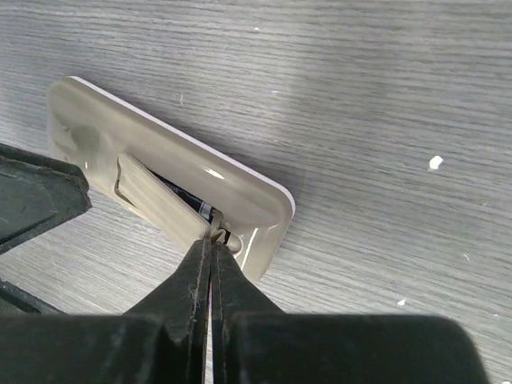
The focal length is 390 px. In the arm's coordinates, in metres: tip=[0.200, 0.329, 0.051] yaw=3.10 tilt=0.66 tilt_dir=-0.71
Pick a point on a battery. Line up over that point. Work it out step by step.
Battery: pixel (193, 203)
Where the gripper would land: (224, 239)
Error right in the image: about -0.016 m
Error up in the image: about 0.010 m
Image right, in the arm's axes = (cos(yaw), sin(yaw)) = (cos(3.10), sin(3.10)) = (-0.999, 0.042)
Image up, in the arm's axes = (-sin(yaw), cos(yaw)) = (-0.042, -0.999)
Move = error right * image right + error up * image up = -0.016 * (-0.999, 0.042) + 0.010 * (-0.042, -0.999) = (0.016, -0.011) m
Goal = tip + move = (0.200, 0.329) + (0.016, -0.011) = (0.216, 0.318) m
Length of the move = sqrt(0.016^2 + (-0.011)^2) = 0.019 m
Already lined up (within 0.02 m)? 0.019 < 0.02, so yes
